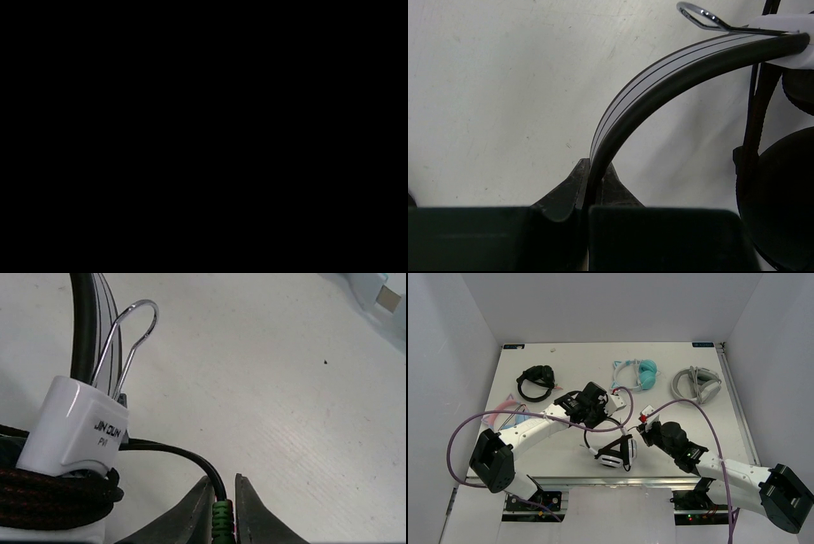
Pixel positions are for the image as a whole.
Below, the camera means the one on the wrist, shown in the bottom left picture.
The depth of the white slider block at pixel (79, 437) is 112 millimeters.
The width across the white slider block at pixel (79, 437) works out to 29 millimeters.
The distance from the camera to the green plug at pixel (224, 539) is 117 millimeters.
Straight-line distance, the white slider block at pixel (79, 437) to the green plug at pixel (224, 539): 58 millimeters.
